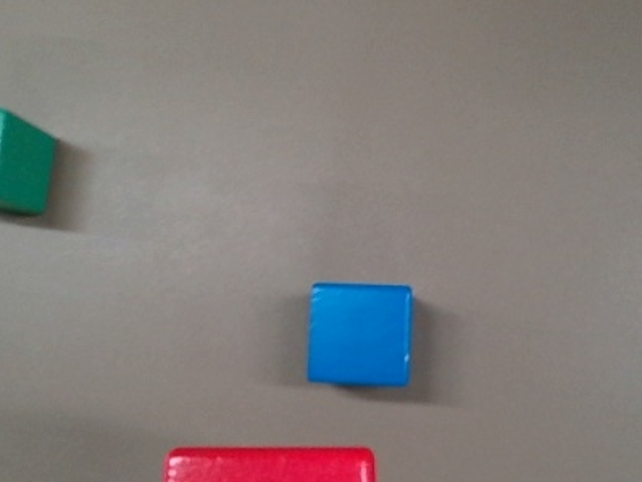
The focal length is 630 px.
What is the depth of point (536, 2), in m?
0.34
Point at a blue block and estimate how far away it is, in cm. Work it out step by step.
Position in the image: (362, 323)
Edge pixels: (311, 332), (412, 337)
Apparent size = sqrt((412 - 311)^2 + (337 - 332)^2) = 101 px
Real size: about 5.0 cm
Distance from the camera = focal length * real size / apparent size = 630 * 5.0 / 101 = 31.2 cm
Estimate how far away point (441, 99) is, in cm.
35.1
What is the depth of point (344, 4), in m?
0.36
